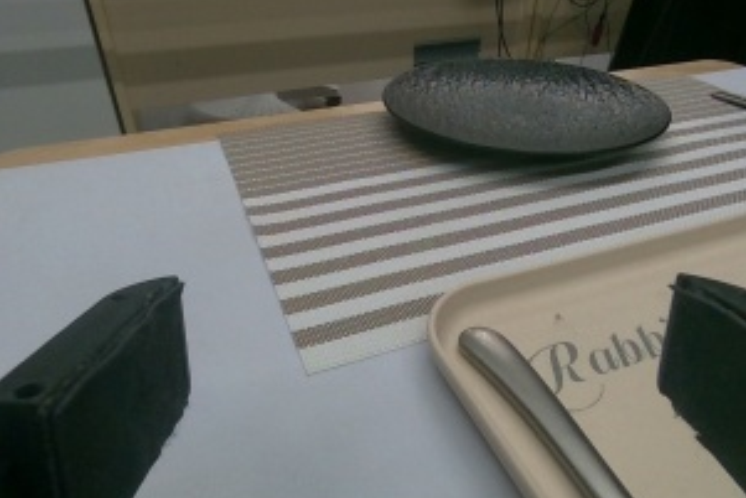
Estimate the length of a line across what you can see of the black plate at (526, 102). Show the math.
Actual size ≈ 20.4 cm
Edges: (382, 99), (669, 115)
Apparent size = √((669 - 382)² + (115 - 99)²) = 287 px
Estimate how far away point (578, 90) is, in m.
0.442
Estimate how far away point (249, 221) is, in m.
0.301
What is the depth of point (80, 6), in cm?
114.3
